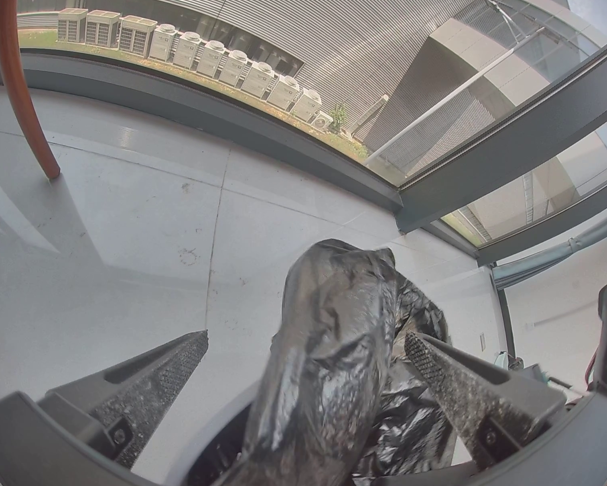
Let me know the depth of point column 240, row 347. Give it in centimeters.
30.9 centimeters
What's the camera depth reading for point column 459, row 326? Give it in centimeters.
86.8 centimeters
Depth of point column 364, row 231 from the viewer? Give it in centimeters.
62.6 centimeters
distance camera point column 179, row 229
Give it in centimeters.
31.7 centimeters
Which has the larger distance to the camera, point column 374, row 219 or point column 228, row 371?
point column 374, row 219
